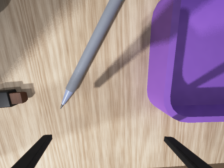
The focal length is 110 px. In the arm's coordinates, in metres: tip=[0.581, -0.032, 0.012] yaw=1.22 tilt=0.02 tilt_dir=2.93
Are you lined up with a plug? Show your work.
Plug: at (6, 98)
Spot straight below the gripper: (104, 114)
Error right in the picture ≈ -0.109 m
Error up in the picture ≈ 0.022 m
Picture right, in the arm's axes = (cos(yaw), sin(yaw)) = (cos(1.22), sin(1.22)) = (0.344, 0.939)
Picture up, in the arm's axes = (-sin(yaw), cos(yaw)) = (-0.939, 0.344)
Move = error right * picture right + error up * picture up = -0.109 * (0.344, 0.939) + 0.022 * (-0.939, 0.344) = (-0.058, -0.095) m
New position = tip + move = (0.581, -0.032) + (-0.058, -0.095) = (0.523, -0.127) m
Length of the move = sqrt((-0.058)^2 + (-0.095)^2) = 0.111 m
Lined up (within 0.02 m)? 0.111 >= 0.02, so no
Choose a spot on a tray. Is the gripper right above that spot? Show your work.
Tray: at (195, 55)
Spot straight below the gripper: (104, 114)
Error right in the picture ≈ 0.097 m
Error up in the picture ≈ 0.072 m
Picture right, in the arm's axes = (cos(yaw), sin(yaw)) = (cos(1.22), sin(1.22)) = (0.344, 0.939)
Picture up, in the arm's axes = (-sin(yaw), cos(yaw)) = (-0.939, 0.344)
Move = error right * picture right + error up * picture up = 0.097 * (0.344, 0.939) + 0.072 * (-0.939, 0.344) = (-0.034, 0.116) m
New position = tip + move = (0.581, -0.032) + (-0.034, 0.116) = (0.547, 0.084) m
Length of the move = sqrt((-0.034)^2 + 0.116^2) = 0.121 m
Lined up (within 0.02 m)? 0.121 >= 0.02, so no
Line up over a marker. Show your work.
Marker: at (94, 42)
Spot straight below the gripper: (104, 114)
Error right in the picture ≈ -0.014 m
Error up in the picture ≈ 0.081 m
Picture right, in the arm's axes = (cos(yaw), sin(yaw)) = (cos(1.22), sin(1.22)) = (0.344, 0.939)
Picture up, in the arm's axes = (-sin(yaw), cos(yaw)) = (-0.939, 0.344)
Move = error right * picture right + error up * picture up = -0.014 * (0.344, 0.939) + 0.081 * (-0.939, 0.344) = (-0.081, 0.015) m
New position = tip + move = (0.581, -0.032) + (-0.081, 0.015) = (0.500, -0.017) m
Length of the move = sqrt((-0.081)^2 + 0.015^2) = 0.082 m
Lined up before moving (within 0.02 m)? 0.082 >= 0.02, so no
